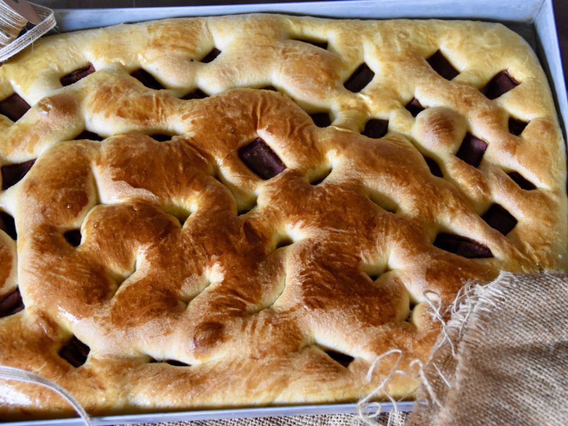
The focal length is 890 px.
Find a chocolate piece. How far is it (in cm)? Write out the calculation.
Pixel: (462, 246)
Edges: (435, 239), (493, 255)
Size in the image = sqrt((493 - 435)^2 + (255 - 239)^2) = 60 px
Actual size ≈ 3.4 cm
Distance = focal length * actual size / size in the image = 890 * 3.4 / 60 = 50.4 cm
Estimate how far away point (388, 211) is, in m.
0.505
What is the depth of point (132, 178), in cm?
49.2
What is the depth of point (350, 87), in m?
0.550
